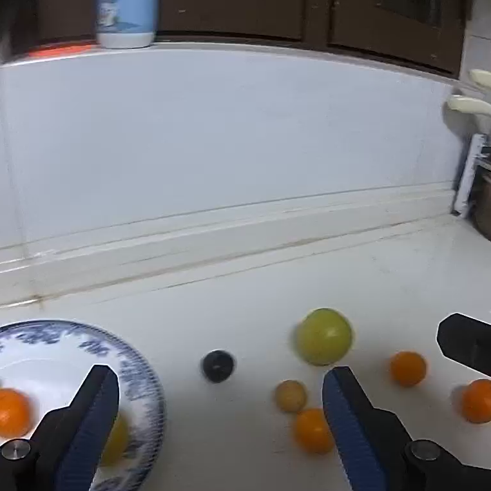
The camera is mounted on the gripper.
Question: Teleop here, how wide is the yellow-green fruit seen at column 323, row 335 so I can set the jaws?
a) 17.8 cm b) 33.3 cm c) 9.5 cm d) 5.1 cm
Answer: d)

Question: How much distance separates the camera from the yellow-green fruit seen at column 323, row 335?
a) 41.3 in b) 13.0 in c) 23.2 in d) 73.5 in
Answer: b)

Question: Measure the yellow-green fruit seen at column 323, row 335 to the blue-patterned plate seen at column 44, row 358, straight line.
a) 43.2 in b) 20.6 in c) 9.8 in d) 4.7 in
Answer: c)

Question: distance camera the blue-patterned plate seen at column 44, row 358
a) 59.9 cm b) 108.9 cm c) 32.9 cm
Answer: c)

